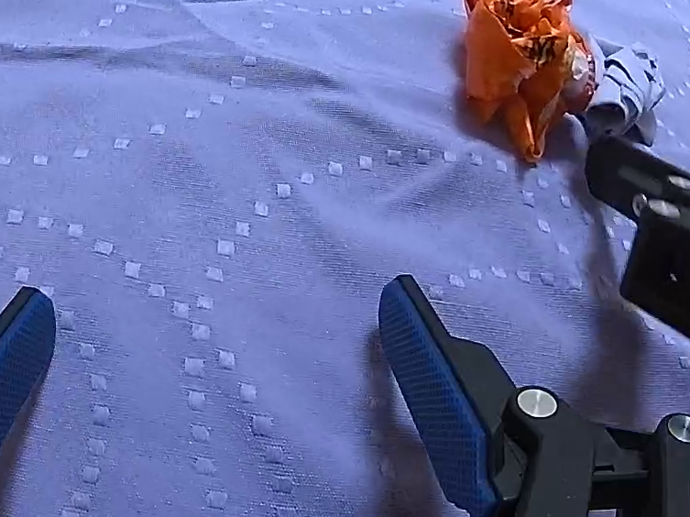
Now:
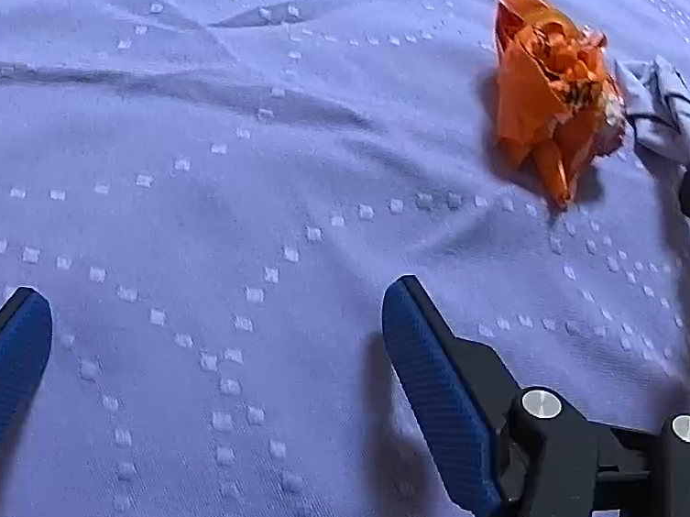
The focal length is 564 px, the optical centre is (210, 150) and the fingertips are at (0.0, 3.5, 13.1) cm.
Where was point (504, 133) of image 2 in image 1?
[472, 92]
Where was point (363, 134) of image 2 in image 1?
[332, 95]
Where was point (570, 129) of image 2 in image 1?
[535, 84]
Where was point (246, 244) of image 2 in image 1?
[218, 200]
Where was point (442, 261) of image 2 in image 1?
[412, 214]
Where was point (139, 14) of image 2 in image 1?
out of view
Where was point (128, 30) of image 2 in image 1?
[109, 9]
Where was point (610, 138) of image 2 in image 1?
[579, 94]
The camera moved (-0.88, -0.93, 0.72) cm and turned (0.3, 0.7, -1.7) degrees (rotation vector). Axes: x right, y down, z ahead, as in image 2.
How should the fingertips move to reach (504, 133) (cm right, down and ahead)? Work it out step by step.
Match in image 1: (472, 92)
Lens distortion: too large to triangulate
Depth by eye ≈ 14.8 cm
Right of the camera ≈ 8.5 cm
Down from the camera ≈ -0.5 cm
From the fingertips = (right, down, depth) - fingertips = (8.5, -0.5, 14.8) - (0.0, 3.5, 13.1) = (8.5, -4.0, 1.7) cm
Is that point where the fingertips would close? no
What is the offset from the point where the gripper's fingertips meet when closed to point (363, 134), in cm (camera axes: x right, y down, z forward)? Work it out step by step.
Match in image 1: (332, 95)
Lens distortion: small
Without the rotation = (332, 95) rotated by (-0.3, -0.7, 1.7) degrees = (326, 102)
Disparity in x = 326 - 363 = -37 px
Pixels from centre = 326 - 210 = 116 px
Depth = (focal length * move right - pixels from centre * move ahead) / disparity = (564 * (-0.88) - 116 * 0.72) / (-37) = (-496.32 - 83.52) / (-37) = -579.84 / (-37) = 15.7 cm
Right of the camera ≈ 4.4 cm
Down from the camera ≈ -0.5 cm
From the fingertips = (right, down, depth) - fingertips = (4.4, -0.5, 15.7) - (0.0, 3.5, 13.1) = (4.4, -4.0, 2.6) cm
Is that point where the fingertips would close? no
